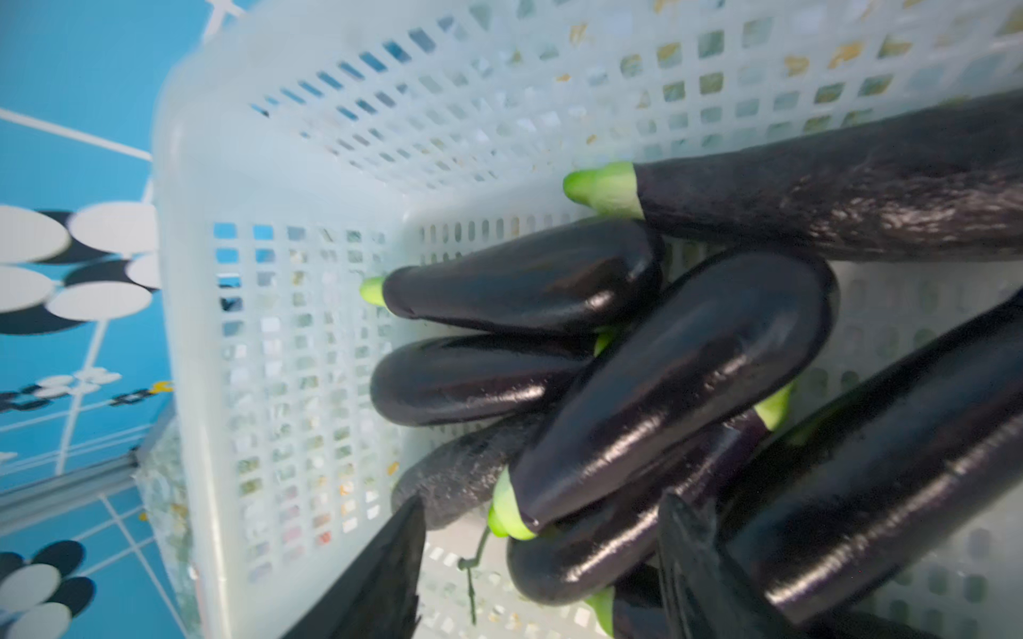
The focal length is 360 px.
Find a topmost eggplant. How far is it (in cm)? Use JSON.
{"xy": [570, 278], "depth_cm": 13.6}
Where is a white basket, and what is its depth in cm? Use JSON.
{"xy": [410, 167], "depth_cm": 18.4}
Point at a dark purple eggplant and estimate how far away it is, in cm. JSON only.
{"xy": [890, 467], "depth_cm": 10.0}
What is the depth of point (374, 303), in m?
0.201
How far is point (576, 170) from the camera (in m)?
0.168
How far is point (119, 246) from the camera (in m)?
0.276
